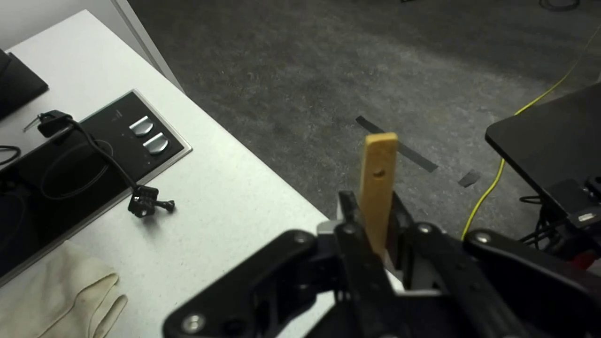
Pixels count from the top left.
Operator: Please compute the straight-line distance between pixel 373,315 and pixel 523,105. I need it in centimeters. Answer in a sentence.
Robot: The straight-line distance between pixel 373,315 and pixel 523,105 is 188.1cm.
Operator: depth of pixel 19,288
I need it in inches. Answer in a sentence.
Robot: The range from the camera to pixel 19,288 is 20.1in.
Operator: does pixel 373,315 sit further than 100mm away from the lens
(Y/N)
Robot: N
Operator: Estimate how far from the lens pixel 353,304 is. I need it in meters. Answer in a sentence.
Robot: The camera sees pixel 353,304 at a depth of 0.083m.
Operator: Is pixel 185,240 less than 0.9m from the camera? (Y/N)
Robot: Y
